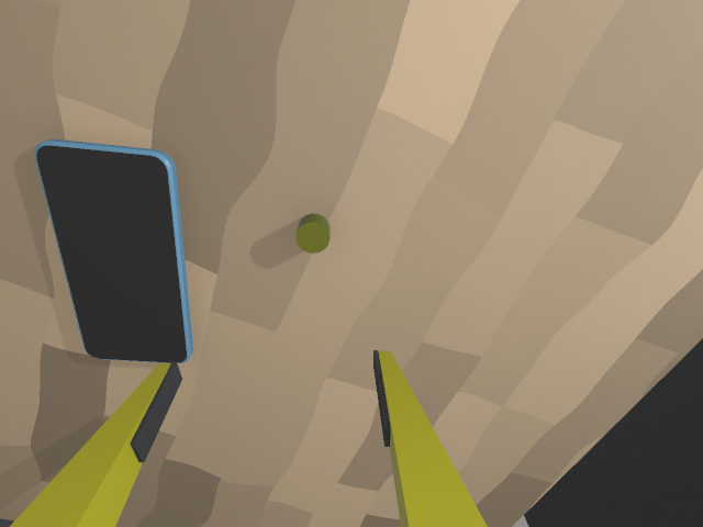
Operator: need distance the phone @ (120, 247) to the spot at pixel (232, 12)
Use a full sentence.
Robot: The direct distance between the phone @ (120, 247) and the spot at pixel (232, 12) works out to 13.8 cm.
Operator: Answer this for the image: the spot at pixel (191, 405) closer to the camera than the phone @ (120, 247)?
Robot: No.
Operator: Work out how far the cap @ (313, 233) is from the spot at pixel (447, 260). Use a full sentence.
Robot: The straight-line distance between the cap @ (313, 233) and the spot at pixel (447, 260) is 8.7 cm.
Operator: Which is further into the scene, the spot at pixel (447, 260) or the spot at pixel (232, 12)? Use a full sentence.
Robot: Looking at the spot at pixel (447, 260) and the spot at pixel (232, 12), the one further back is the spot at pixel (447, 260).
